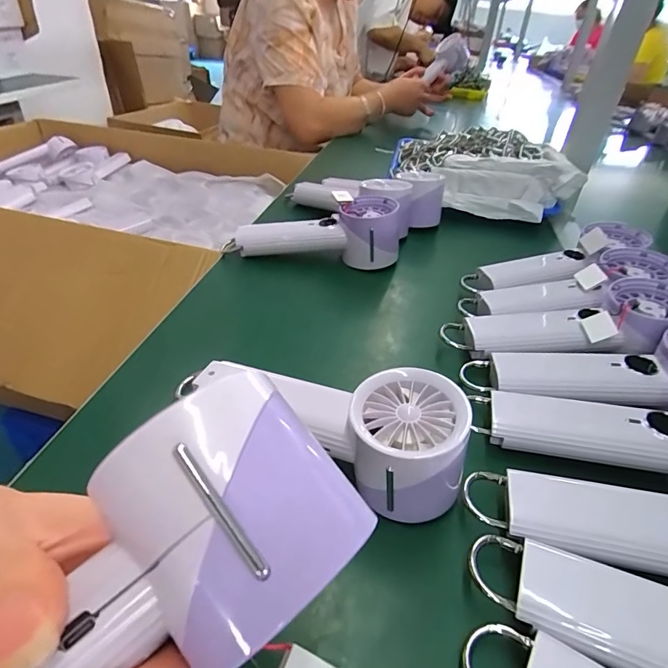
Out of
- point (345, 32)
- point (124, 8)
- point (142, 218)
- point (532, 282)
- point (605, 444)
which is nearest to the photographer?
point (605, 444)

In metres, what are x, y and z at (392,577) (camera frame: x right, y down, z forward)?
(0.030, 0.125, 0.223)

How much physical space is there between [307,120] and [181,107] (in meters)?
1.60

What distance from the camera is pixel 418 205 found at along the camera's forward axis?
55.1 cm

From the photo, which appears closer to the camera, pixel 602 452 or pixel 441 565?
pixel 441 565

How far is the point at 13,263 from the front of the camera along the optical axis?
1.731 feet

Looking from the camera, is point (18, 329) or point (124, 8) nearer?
point (18, 329)

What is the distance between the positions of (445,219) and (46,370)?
537mm

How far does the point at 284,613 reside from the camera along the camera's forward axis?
99 mm

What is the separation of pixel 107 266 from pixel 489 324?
443 millimetres

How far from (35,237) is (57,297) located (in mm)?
86

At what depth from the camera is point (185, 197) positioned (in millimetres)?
866

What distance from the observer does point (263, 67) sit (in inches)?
38.37

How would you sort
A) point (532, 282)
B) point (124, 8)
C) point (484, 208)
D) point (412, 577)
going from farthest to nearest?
point (124, 8) > point (484, 208) > point (532, 282) > point (412, 577)

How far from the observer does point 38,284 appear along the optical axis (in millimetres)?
522

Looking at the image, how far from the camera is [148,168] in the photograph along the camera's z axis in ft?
3.12

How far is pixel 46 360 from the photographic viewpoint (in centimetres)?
51.1

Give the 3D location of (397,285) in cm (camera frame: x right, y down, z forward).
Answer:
(6.8, -5.2, 46.4)

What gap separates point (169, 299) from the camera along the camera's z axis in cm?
52.9

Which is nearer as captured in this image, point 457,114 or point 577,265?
point 577,265

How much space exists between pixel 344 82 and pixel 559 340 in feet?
3.48

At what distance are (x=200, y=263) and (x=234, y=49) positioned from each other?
81.0 cm

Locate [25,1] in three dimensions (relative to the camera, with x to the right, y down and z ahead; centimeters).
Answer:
(-85.5, -92.4, 120.4)
